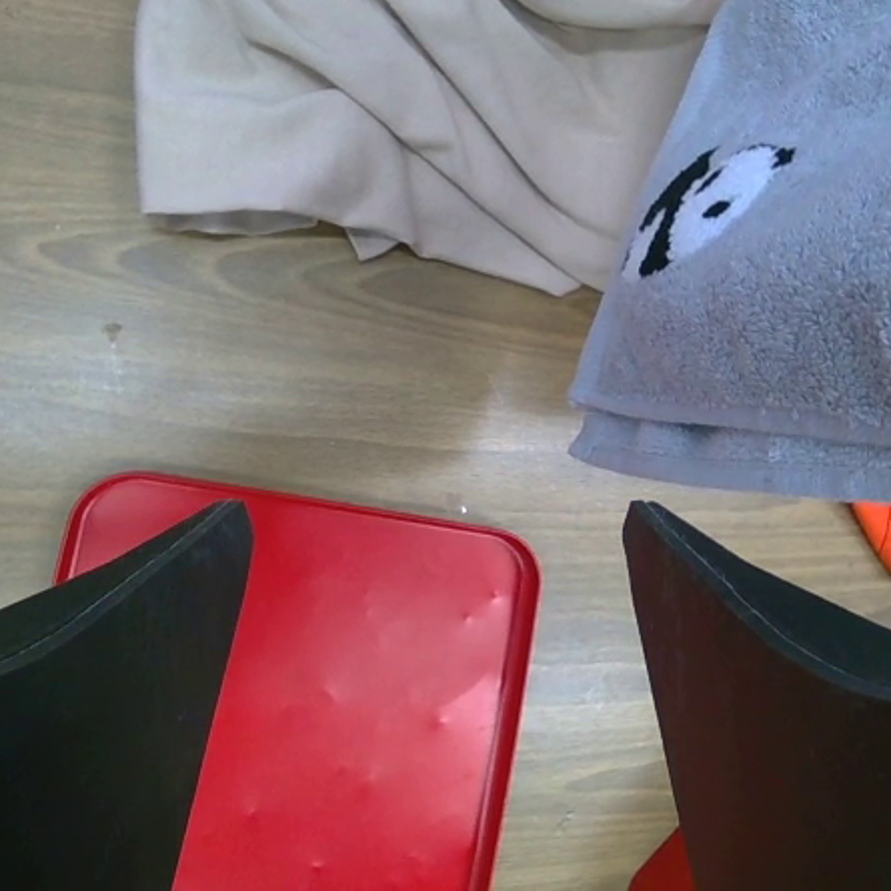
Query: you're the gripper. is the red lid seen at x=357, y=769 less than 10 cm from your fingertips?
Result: no
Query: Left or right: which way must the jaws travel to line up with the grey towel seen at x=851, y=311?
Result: right
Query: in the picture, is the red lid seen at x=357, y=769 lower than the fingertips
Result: yes
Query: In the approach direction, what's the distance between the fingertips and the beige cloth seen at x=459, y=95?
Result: 22.0 cm
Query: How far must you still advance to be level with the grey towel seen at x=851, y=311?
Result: 1.9 cm
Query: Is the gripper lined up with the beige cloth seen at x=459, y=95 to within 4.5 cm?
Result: yes
